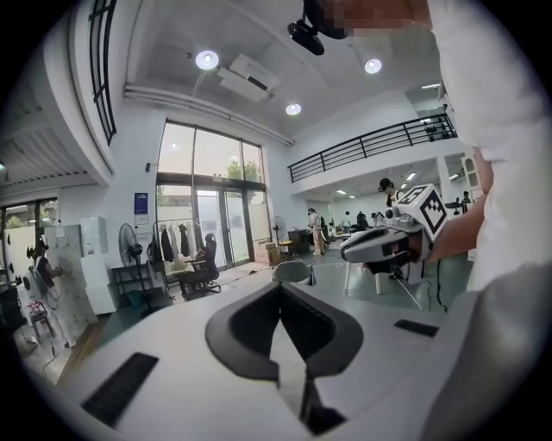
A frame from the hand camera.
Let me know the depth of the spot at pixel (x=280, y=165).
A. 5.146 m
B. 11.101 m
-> A
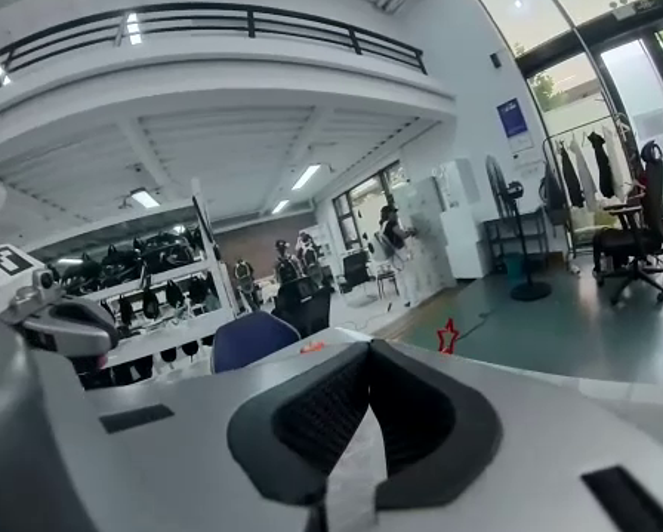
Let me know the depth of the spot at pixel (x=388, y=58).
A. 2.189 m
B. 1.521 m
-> A
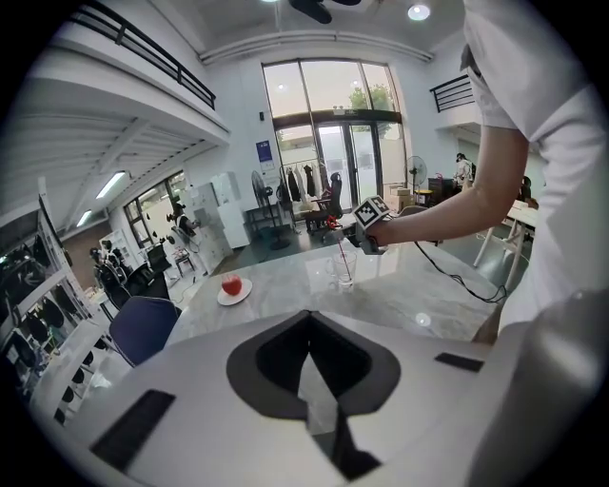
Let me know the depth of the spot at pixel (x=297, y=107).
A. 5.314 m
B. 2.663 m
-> B
